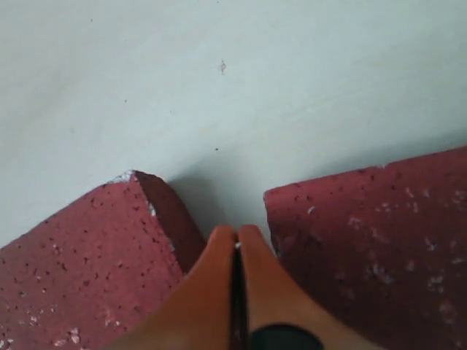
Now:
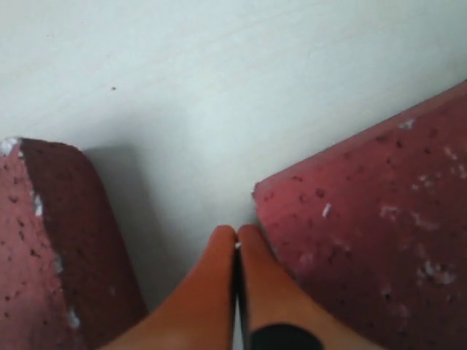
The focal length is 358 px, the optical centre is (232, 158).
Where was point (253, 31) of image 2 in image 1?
[321, 98]
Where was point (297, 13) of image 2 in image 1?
[356, 84]
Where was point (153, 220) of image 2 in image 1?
hidden
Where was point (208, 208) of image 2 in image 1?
hidden
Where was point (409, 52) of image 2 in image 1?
[452, 113]
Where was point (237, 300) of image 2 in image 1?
on the gripper
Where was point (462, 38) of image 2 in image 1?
out of view
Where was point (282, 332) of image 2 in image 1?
on the gripper
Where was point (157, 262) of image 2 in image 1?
hidden
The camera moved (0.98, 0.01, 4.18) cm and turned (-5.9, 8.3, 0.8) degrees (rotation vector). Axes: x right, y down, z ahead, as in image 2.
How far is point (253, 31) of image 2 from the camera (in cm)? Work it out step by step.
Same point in image 1: (321, 98)
Lens distortion: small
Corrected for the turn = (321, 98) rotated by (5.9, -8.3, -0.8) degrees = (268, 60)
Parallax in y = 60 − 31 = 29 px
Pixels from centre = 60 − 158 = -98 px
Depth = (focal length × move down − pixels from centre × move ahead) / parallax = (358 × 0.01 − (-98) × 4.18) / 29 = (3.58 − (-409.64)) / 29 = 413.22 / 29 = 14.2 cm
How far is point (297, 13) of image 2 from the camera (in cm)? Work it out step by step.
Same point in image 1: (356, 84)
Lens distortion: small
Corrected for the turn = (356, 84) rotated by (5.9, -8.3, -0.8) degrees = (301, 47)
Parallax in y = 47 − 13 = 34 px
Pixels from centre = 47 − 158 = -111 px
Depth = (focal length × move down − pixels from centre × move ahead) / parallax = (358 × 0.01 − (-111) × 4.18) / 34 = (3.58 − (-463.98)) / 34 = 467.56 / 34 = 13.8 cm
